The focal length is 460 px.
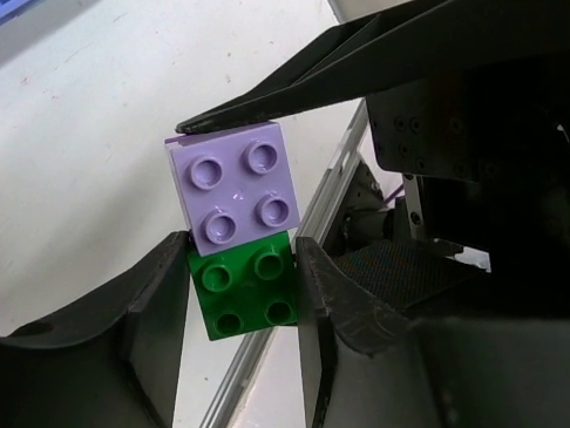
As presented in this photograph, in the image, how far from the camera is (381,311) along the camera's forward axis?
8.7cm

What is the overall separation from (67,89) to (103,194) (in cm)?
8.1

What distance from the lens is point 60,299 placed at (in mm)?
316

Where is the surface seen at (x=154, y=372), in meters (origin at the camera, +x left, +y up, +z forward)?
(0.027, -0.033, 0.096)

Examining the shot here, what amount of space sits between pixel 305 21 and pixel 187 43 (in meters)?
0.21

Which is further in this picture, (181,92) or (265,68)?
(265,68)

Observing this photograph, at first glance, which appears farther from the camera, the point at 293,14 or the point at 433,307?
the point at 293,14

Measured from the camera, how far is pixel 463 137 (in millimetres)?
152

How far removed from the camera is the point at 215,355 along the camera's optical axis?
429 mm

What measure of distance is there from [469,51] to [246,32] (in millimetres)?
401

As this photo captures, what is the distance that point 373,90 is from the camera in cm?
12.8

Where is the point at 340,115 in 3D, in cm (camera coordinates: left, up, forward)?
(-7.5, 13.3, 62.0)

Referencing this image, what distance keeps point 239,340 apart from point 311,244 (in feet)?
1.13

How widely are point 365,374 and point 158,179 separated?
355mm

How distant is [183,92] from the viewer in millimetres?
406

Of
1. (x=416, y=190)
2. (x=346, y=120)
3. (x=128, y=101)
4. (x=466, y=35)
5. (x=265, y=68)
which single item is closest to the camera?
(x=466, y=35)

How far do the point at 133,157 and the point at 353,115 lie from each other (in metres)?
0.37

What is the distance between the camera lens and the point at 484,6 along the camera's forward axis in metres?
0.11

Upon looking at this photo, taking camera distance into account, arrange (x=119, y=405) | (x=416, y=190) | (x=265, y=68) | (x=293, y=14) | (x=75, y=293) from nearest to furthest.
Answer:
(x=119, y=405) → (x=416, y=190) → (x=75, y=293) → (x=265, y=68) → (x=293, y=14)

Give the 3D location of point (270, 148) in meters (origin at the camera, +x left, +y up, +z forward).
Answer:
(0.004, 0.019, 0.132)

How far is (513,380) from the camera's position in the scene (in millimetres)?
32

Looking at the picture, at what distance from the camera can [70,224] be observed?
0.32m

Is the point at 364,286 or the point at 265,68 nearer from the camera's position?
the point at 364,286
